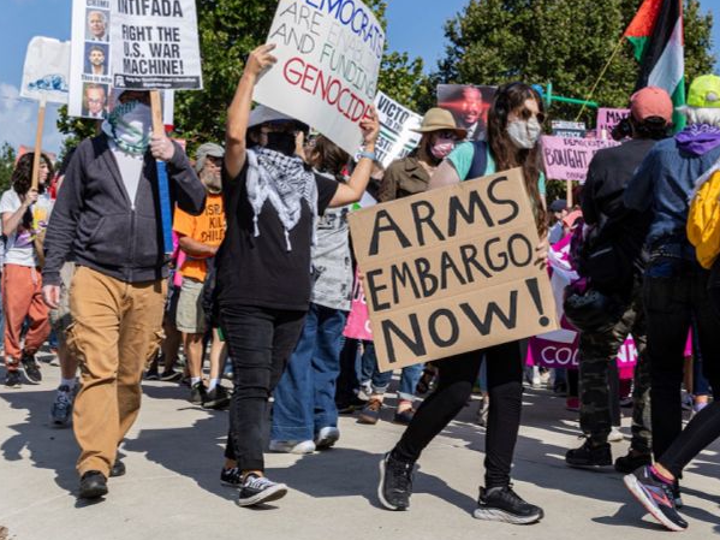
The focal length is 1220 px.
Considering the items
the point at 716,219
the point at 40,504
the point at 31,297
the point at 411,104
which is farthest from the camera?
the point at 411,104

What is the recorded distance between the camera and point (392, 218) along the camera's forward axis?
17.4ft

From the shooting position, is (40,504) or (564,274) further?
(564,274)

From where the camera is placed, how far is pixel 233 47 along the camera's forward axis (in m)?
34.7

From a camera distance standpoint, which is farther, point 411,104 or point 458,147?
point 411,104

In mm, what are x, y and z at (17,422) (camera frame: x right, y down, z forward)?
(-2286, 1021, 8379)

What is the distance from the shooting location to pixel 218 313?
577 centimetres

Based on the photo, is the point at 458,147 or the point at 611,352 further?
the point at 611,352

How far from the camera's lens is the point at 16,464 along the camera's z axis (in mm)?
6875

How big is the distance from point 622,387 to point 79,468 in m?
5.56

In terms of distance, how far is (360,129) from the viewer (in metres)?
6.00

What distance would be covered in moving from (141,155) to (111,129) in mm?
198

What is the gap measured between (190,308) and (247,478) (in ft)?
15.0

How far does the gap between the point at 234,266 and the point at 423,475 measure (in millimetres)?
1475

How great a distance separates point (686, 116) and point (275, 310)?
2.16m

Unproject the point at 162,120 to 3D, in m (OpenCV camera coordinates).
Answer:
(-1.01, -0.76, 6.32)

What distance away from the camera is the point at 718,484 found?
6.06 meters

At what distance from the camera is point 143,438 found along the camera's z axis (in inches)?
296

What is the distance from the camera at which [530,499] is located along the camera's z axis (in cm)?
552

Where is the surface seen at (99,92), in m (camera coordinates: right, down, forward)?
(-1.34, -0.92, 6.39)

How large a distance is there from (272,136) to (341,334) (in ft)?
6.47

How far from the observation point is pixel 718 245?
15.6 ft

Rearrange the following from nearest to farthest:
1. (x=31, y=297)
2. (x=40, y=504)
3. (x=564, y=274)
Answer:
(x=40, y=504), (x=564, y=274), (x=31, y=297)
